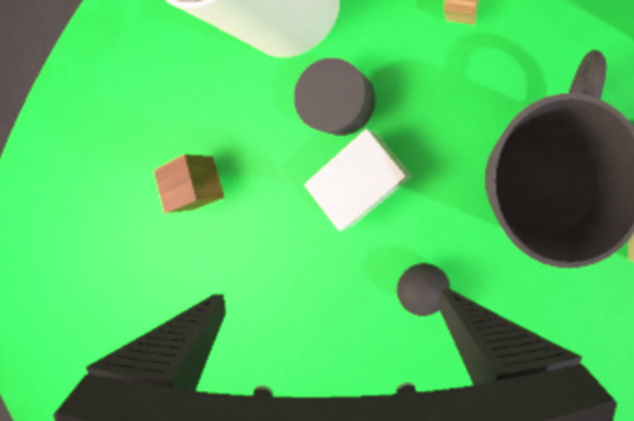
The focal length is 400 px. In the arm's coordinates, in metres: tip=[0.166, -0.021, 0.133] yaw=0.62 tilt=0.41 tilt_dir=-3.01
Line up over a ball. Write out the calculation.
Ball: pixel (422, 289)
Spot straight below the gripper: (398, 247)
Error right in the image: about 0.023 m
Error up in the image: about -0.020 m
Image right, in the arm's axes = (cos(yaw), sin(yaw)) = (cos(0.62), sin(0.62)) = (0.814, 0.581)
Image up, in the arm's axes = (-sin(yaw), cos(yaw)) = (-0.581, 0.814)
Move = error right * image right + error up * image up = 0.023 * (0.814, 0.581) + (-0.020) * (-0.581, 0.814) = (0.030, -0.003) m
New position = tip + move = (0.166, -0.021) + (0.030, -0.003) = (0.196, -0.024) m
Length of the move = sqrt(0.030^2 + (-0.003)^2) = 0.030 m
Lined up before moving (within 0.02 m)? 0.030 >= 0.02, so no
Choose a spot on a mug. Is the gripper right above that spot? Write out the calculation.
Mug: pixel (569, 174)
Spot straight below the gripper: (398, 247)
Error right in the image: about 0.120 m
Error up in the image: about 0.049 m
Image right, in the arm's axes = (cos(yaw), sin(yaw)) = (cos(0.62), sin(0.62)) = (0.814, 0.581)
Image up, in the arm's axes = (-sin(yaw), cos(yaw)) = (-0.581, 0.814)
Move = error right * image right + error up * image up = 0.120 * (0.814, 0.581) + 0.049 * (-0.581, 0.814) = (0.069, 0.110) m
New position = tip + move = (0.166, -0.021) + (0.069, 0.110) = (0.235, 0.089) m
Length of the move = sqrt(0.069^2 + 0.110^2) = 0.130 m
Lined up (within 0.02 m)? 0.130 >= 0.02, so no
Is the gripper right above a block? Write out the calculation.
Block: pixel (357, 179)
Spot straight below the gripper: (398, 247)
Error right in the image: about -0.020 m
Error up in the image: about 0.049 m
Image right, in the arm's axes = (cos(yaw), sin(yaw)) = (cos(0.62), sin(0.62)) = (0.814, 0.581)
Image up, in the arm's axes = (-sin(yaw), cos(yaw)) = (-0.581, 0.814)
Move = error right * image right + error up * image up = -0.020 * (0.814, 0.581) + 0.049 * (-0.581, 0.814) = (-0.045, 0.028) m
New position = tip + move = (0.166, -0.021) + (-0.045, 0.028) = (0.121, 0.007) m
Length of the move = sqrt((-0.045)^2 + 0.028^2) = 0.053 m
Lined up (within 0.02 m)? 0.053 >= 0.02, so no
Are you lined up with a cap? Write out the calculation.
Cap: pixel (334, 97)
Spot straight below the gripper: (398, 247)
Error right in the image: about -0.034 m
Error up in the image: about 0.103 m
Image right, in the arm's axes = (cos(yaw), sin(yaw)) = (cos(0.62), sin(0.62)) = (0.814, 0.581)
Image up, in the arm's axes = (-sin(yaw), cos(yaw)) = (-0.581, 0.814)
Move = error right * image right + error up * image up = -0.034 * (0.814, 0.581) + 0.103 * (-0.581, 0.814) = (-0.088, 0.064) m
New position = tip + move = (0.166, -0.021) + (-0.088, 0.064) = (0.078, 0.043) m
Length of the move = sqrt((-0.088)^2 + 0.064^2) = 0.109 m
Lined up (within 0.02 m)? 0.109 >= 0.02, so no
